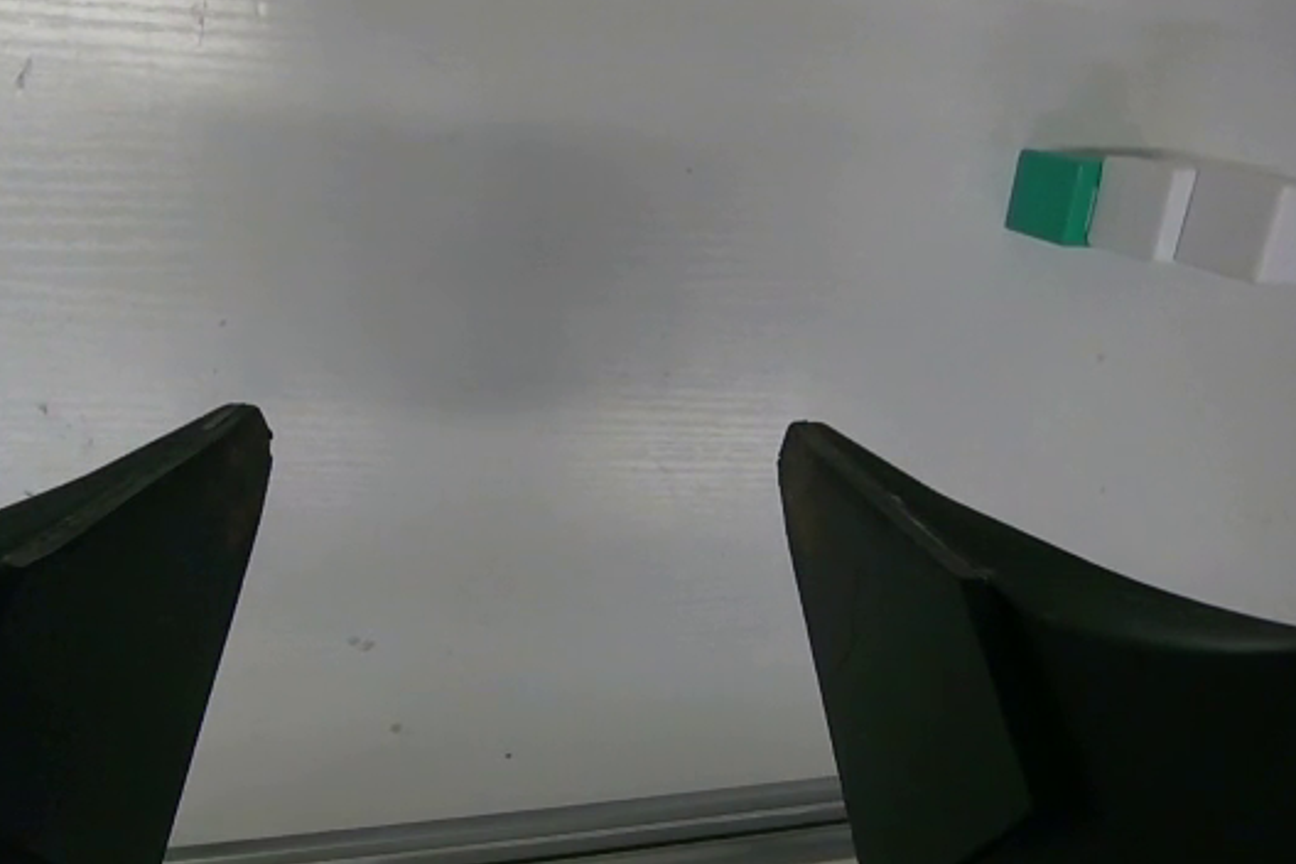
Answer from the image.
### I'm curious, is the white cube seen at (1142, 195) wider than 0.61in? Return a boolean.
true

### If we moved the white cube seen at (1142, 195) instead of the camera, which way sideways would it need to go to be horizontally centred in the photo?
left

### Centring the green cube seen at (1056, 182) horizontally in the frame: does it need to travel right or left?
left

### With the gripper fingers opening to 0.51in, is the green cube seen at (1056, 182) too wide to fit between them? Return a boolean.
true

